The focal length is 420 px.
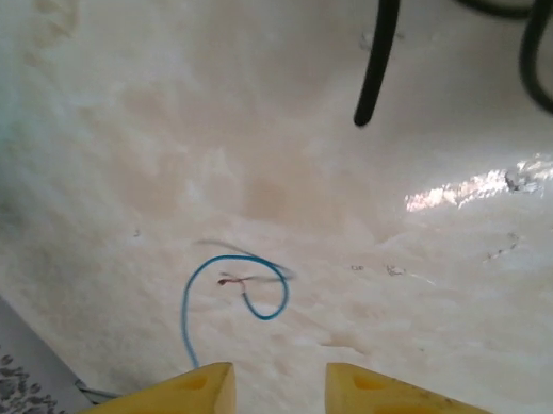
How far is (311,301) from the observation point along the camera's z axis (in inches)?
7.48

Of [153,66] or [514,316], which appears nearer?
[514,316]

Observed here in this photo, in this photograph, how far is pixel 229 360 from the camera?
0.275 meters

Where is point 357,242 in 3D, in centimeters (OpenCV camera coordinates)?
(3.0, 1.3, 15.5)

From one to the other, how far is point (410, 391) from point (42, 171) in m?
0.264

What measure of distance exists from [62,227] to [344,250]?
226 millimetres

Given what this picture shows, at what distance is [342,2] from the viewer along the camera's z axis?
11.1 centimetres

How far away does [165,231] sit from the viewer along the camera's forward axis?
0.225 metres

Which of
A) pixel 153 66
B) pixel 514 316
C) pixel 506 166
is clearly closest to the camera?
pixel 506 166

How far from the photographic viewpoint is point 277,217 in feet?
0.560

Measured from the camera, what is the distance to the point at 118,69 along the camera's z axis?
0.564 ft

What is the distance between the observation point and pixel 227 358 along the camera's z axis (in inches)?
10.82

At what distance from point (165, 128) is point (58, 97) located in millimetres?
72

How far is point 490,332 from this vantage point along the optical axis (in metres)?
0.145

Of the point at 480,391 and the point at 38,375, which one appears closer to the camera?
the point at 480,391

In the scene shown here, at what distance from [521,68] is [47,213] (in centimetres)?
30.3

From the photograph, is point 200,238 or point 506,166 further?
point 200,238

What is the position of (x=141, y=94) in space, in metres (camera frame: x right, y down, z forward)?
(-0.055, -0.046, 0.173)

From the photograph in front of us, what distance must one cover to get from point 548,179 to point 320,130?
66mm

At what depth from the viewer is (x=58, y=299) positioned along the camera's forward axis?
1.361ft

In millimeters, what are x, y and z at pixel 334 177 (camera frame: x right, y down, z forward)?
(20, -10, 144)

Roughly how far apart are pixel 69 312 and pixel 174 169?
11.99 inches

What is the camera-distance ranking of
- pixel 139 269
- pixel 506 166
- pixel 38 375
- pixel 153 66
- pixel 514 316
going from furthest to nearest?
1. pixel 38 375
2. pixel 139 269
3. pixel 153 66
4. pixel 514 316
5. pixel 506 166
